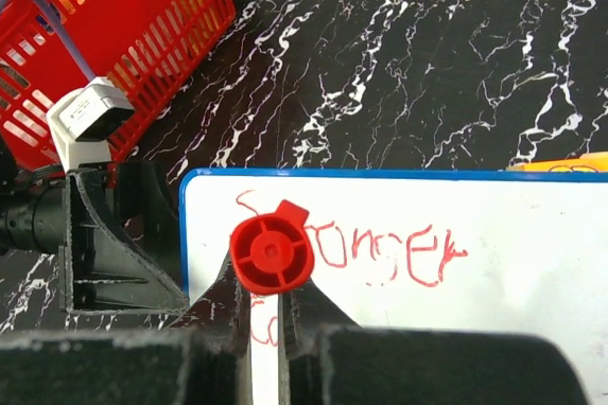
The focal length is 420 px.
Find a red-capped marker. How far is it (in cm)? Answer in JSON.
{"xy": [272, 252], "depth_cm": 8.4}
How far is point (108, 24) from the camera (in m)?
0.486
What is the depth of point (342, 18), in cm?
58.5
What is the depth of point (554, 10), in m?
0.464
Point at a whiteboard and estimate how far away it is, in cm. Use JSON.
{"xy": [420, 249], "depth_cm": 24.7}
